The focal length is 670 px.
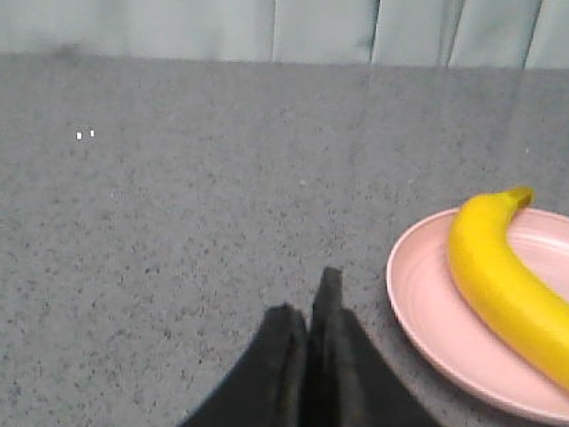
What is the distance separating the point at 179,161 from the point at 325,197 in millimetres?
135

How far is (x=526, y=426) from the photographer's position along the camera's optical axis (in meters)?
0.38

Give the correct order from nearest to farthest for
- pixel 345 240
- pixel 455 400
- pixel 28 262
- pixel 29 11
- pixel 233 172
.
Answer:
pixel 455 400
pixel 28 262
pixel 345 240
pixel 233 172
pixel 29 11

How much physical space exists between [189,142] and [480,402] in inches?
14.05

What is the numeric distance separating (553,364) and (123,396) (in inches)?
9.69

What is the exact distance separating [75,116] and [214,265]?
0.862 ft

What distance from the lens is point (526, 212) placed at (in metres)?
0.51

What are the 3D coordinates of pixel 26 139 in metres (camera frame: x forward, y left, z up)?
(0.618, 0.229, 0.066)

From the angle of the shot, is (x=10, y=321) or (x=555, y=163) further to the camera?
(x=555, y=163)

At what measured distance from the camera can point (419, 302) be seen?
44.7 centimetres

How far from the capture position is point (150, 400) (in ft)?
1.27

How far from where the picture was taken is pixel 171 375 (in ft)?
1.32

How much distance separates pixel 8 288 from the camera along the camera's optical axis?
1.509ft

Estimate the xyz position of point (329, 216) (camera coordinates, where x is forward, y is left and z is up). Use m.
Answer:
(0.539, -0.036, -0.003)

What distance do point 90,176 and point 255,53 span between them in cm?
28.6

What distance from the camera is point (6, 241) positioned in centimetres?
49.9

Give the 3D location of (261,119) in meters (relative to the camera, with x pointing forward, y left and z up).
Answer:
(0.673, 0.023, 0.094)

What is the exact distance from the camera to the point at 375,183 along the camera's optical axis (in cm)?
58.2

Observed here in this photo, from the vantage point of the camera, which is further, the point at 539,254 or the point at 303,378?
the point at 539,254

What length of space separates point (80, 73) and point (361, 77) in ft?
1.01

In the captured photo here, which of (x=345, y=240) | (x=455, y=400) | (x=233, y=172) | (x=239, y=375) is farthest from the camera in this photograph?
(x=233, y=172)

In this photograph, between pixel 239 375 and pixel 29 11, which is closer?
pixel 239 375

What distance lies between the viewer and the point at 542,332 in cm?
39.1
